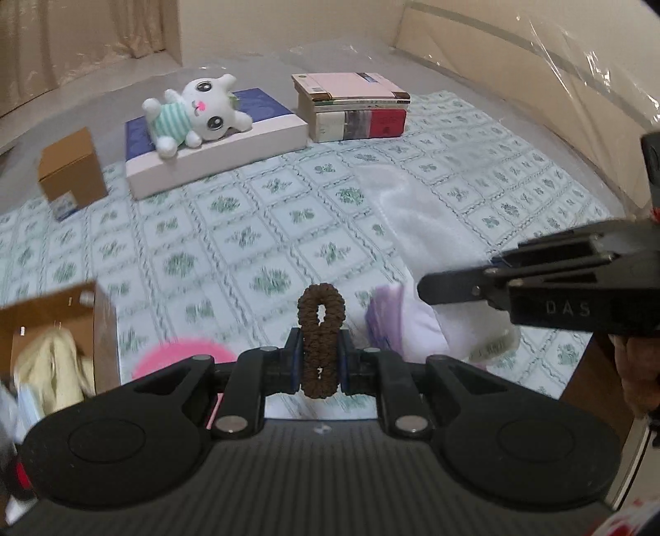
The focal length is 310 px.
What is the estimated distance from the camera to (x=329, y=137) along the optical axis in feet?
2.060

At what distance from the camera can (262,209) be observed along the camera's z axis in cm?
48.1

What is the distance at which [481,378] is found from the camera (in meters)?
0.075

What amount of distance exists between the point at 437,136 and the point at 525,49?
89.4 cm

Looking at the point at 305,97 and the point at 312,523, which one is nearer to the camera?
the point at 312,523

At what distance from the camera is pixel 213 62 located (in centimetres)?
102.8

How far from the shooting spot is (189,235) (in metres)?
0.433

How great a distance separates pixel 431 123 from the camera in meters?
0.764

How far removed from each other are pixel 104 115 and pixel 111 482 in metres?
1.064

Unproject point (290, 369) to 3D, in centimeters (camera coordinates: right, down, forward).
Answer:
(-1.2, 4.0, 11.0)

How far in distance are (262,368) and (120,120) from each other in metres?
0.923

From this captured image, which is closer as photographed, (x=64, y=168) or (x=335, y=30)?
(x=64, y=168)

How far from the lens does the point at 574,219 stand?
22.92 inches

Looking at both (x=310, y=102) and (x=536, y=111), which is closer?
(x=310, y=102)

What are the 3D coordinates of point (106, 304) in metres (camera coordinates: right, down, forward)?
(-0.266, 0.054, 0.309)

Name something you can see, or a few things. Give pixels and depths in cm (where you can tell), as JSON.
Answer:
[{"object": "white towel", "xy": [413, 214], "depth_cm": 17.9}, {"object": "brown hair tie", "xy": [321, 330]}]

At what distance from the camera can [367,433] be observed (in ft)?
0.184

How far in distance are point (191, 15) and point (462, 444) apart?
1439 mm
